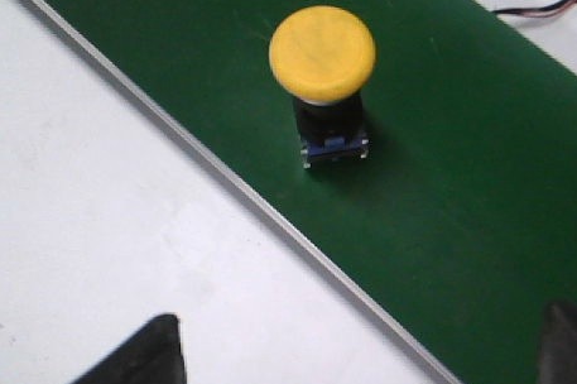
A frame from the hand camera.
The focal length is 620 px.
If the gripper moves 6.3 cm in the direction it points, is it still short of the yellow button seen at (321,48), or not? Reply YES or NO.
YES.
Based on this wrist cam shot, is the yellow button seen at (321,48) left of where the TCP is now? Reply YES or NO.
YES.
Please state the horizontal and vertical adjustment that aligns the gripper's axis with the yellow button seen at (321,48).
Left: 1.7 cm and up: 4.0 cm.
